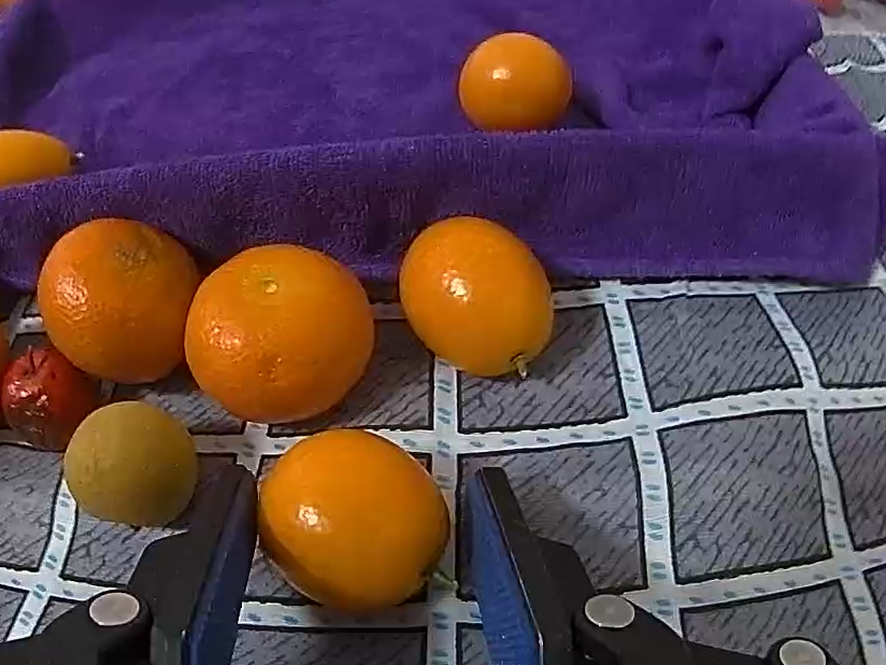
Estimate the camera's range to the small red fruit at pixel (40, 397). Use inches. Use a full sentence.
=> In this image, the depth of the small red fruit at pixel (40, 397) is roughly 5.5 inches.
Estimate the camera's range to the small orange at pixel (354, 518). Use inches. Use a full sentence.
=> In this image, the depth of the small orange at pixel (354, 518) is roughly 3.9 inches.
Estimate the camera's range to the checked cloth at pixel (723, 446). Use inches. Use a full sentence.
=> In this image, the depth of the checked cloth at pixel (723, 446) is roughly 4.8 inches.
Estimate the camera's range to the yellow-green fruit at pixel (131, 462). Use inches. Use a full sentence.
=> In this image, the depth of the yellow-green fruit at pixel (131, 462) is roughly 4.8 inches.
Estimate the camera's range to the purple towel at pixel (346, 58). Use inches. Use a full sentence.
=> In this image, the depth of the purple towel at pixel (346, 58) is roughly 9.6 inches.
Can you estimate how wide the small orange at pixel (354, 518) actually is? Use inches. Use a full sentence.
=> The breadth of the small orange at pixel (354, 518) is about 1.3 inches.
